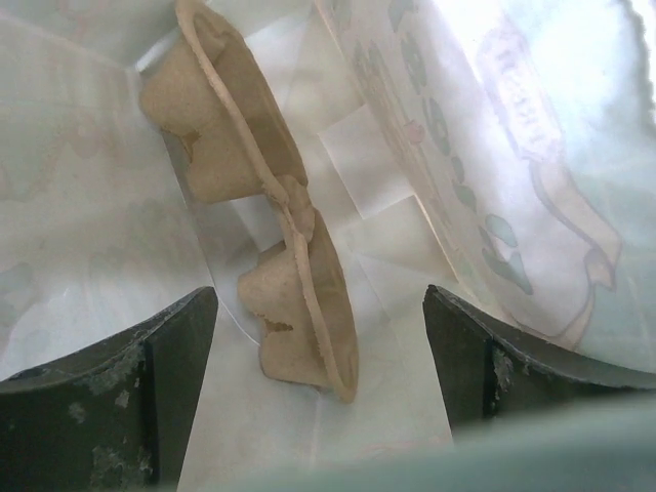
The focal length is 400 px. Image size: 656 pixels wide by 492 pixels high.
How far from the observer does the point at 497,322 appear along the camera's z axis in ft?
0.36

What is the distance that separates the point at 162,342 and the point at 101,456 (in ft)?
0.10

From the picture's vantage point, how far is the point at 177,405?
111 millimetres

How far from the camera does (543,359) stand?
0.275ft

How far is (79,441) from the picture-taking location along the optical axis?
0.07 meters

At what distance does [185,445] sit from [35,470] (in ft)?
0.21

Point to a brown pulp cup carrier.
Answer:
[272,195]

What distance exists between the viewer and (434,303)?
0.464 feet

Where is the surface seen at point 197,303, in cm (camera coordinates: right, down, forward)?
(-4.3, 1.9, 13.3)

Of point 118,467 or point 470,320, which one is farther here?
point 470,320

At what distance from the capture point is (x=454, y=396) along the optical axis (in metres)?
0.12

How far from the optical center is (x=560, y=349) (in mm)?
92

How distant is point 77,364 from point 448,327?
3.90 inches

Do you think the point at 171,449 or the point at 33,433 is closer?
the point at 33,433

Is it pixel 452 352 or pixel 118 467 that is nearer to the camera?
pixel 118 467

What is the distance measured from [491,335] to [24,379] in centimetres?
10.2

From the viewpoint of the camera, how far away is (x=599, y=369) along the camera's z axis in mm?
79

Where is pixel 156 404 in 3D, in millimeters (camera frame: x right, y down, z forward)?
(-41, 38, 97)
